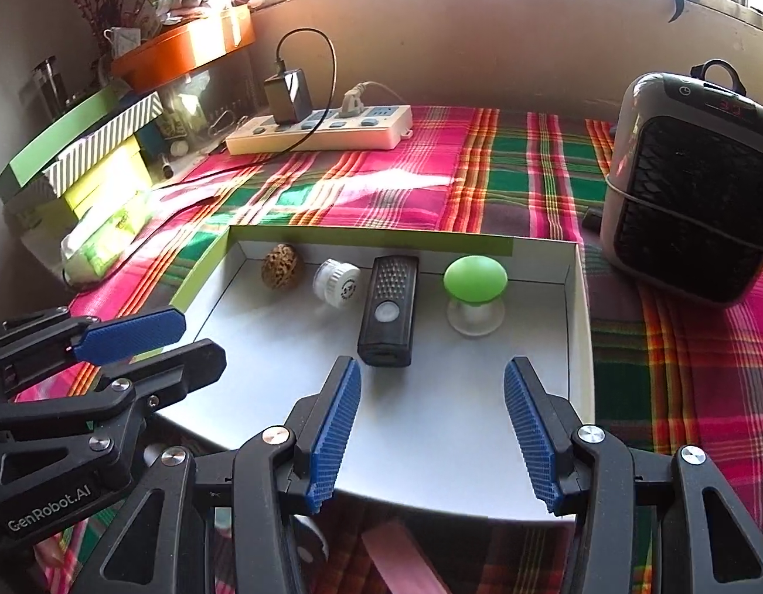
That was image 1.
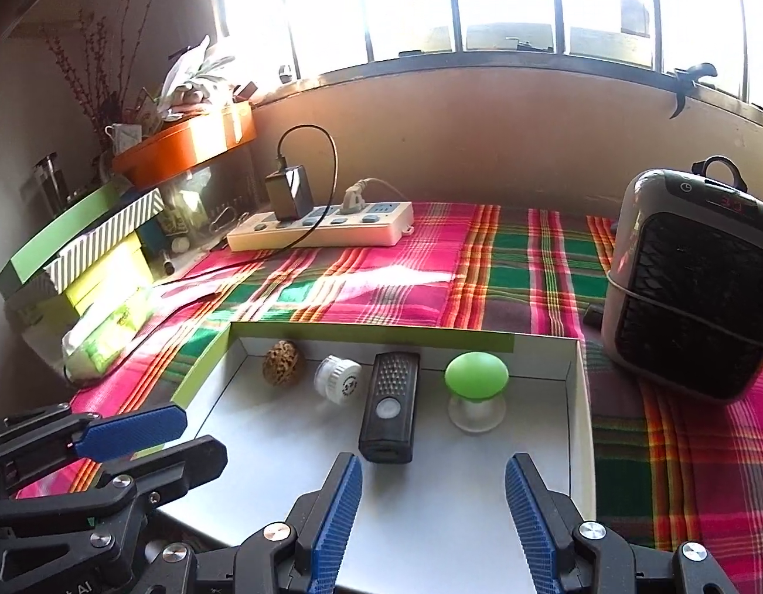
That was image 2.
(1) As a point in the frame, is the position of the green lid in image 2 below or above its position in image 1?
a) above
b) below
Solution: b)
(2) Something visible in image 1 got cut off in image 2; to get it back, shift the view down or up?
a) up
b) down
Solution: b)
